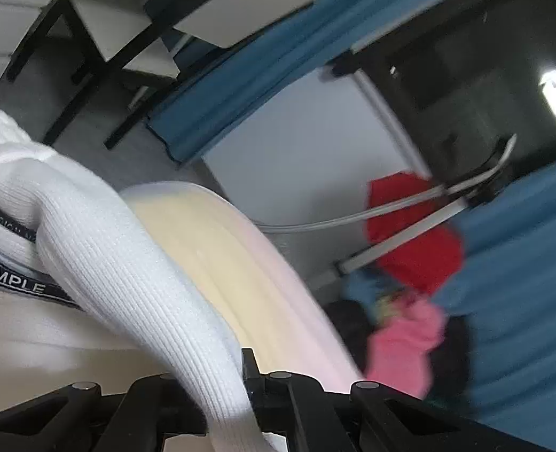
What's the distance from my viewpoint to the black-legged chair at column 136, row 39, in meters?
~0.982 meters

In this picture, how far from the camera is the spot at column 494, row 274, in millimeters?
~1517 millimeters

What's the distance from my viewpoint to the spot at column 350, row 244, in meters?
~1.729 meters

